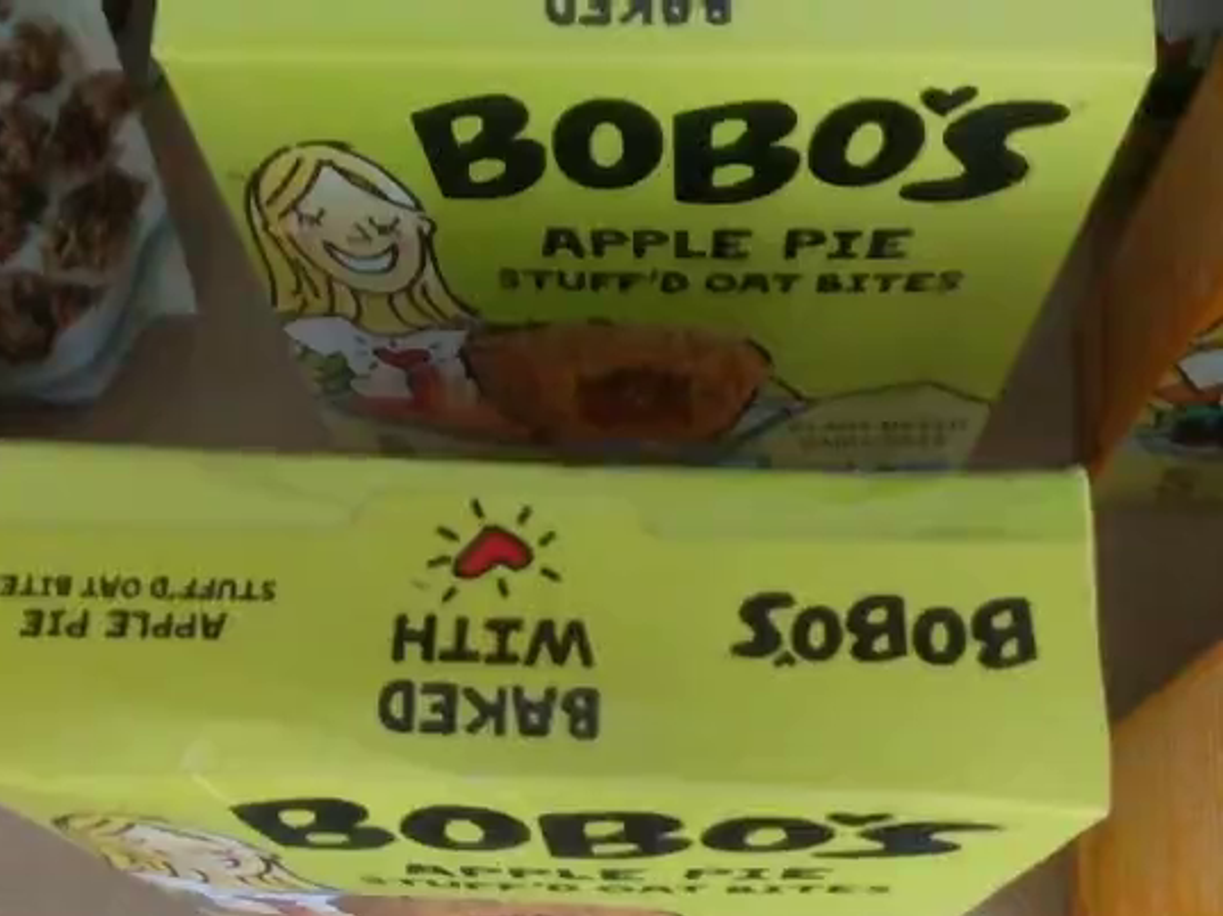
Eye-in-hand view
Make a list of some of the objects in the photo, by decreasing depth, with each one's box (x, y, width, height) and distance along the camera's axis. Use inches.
orange box: [1080, 55, 143, 446], 11.6 in
yellow-green snack box: [157, 0, 995, 469], 9.8 in

